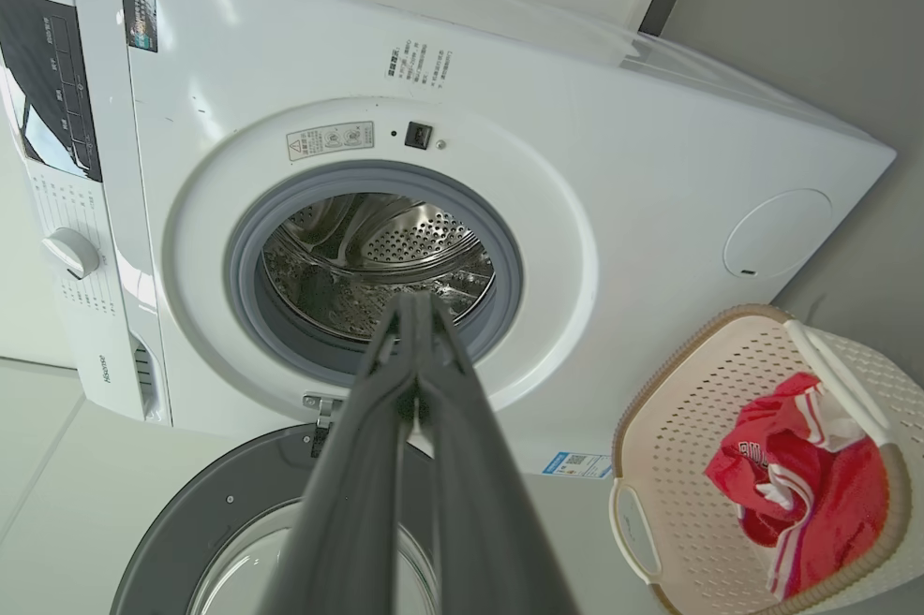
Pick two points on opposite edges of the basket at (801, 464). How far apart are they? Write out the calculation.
True span: about 31.3 cm
Opposite edges: (650, 585), (909, 378)
Apparent span = sqrt((909 - 650)^2 + (585 - 378)^2) = 332 px
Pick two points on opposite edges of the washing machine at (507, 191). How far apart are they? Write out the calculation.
True span: about 85.6 cm
Opposite edges: (55, 290), (839, 120)
Apparent span = sqrt((839 - 55)^2 + (290 - 120)^2) = 802 px
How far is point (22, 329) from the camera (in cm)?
128.2
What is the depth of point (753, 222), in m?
0.47
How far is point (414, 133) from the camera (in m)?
0.42
